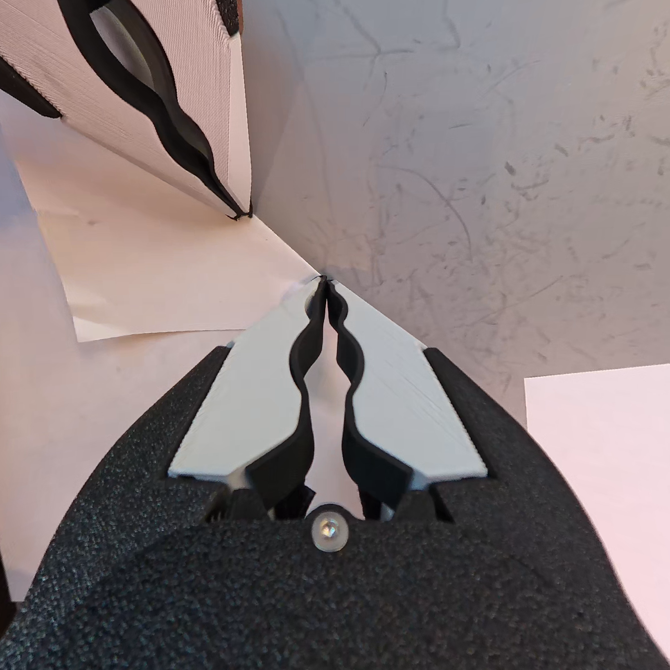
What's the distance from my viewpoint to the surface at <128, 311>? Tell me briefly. It's roughly 16.0 centimetres from the lens.
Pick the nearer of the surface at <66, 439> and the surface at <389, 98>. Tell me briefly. Should be the surface at <389, 98>.
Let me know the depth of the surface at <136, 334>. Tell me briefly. It's about 16.2 centimetres away.
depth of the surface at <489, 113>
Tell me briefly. About 13.6 centimetres from the camera.
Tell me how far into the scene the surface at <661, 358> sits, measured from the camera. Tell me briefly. It's 15.0 centimetres away.
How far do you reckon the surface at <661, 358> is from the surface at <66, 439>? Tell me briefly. Around 29.0 centimetres, point to point.
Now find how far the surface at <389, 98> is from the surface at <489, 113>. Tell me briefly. About 4.3 centimetres.
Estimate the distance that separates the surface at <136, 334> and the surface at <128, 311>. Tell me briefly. 1.2 centimetres or so.
